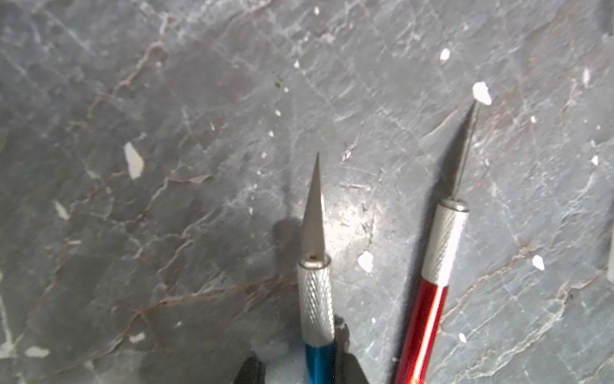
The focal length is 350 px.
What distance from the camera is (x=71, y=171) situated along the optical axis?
70mm

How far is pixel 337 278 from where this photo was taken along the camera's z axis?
0.093 meters

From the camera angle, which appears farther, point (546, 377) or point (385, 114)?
point (546, 377)

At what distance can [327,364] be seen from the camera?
9.4 cm

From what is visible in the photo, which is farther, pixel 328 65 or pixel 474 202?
pixel 474 202

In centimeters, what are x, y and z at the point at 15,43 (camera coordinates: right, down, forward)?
(-5.3, -2.5, 6.2)

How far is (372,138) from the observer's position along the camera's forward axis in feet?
0.279

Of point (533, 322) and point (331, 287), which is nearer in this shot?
point (331, 287)

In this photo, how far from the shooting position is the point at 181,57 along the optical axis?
0.228ft

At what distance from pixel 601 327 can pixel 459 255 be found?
71mm

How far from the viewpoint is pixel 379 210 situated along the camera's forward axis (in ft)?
0.299

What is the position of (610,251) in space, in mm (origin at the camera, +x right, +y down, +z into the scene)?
(98, 18, 118)

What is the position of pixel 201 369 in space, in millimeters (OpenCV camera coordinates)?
(-27, 42, 91)

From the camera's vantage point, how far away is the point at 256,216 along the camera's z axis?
83mm

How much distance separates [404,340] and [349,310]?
2.1 centimetres

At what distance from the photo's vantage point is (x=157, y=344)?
0.086 meters

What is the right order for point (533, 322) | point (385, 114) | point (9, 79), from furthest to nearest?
point (533, 322) > point (385, 114) > point (9, 79)

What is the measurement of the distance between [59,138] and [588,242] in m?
0.147

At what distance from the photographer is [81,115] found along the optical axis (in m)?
0.068

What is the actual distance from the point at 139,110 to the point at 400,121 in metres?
0.058

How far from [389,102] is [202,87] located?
1.66 inches

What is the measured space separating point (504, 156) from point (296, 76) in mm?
61

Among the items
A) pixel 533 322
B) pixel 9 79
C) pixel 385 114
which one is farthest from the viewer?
pixel 533 322
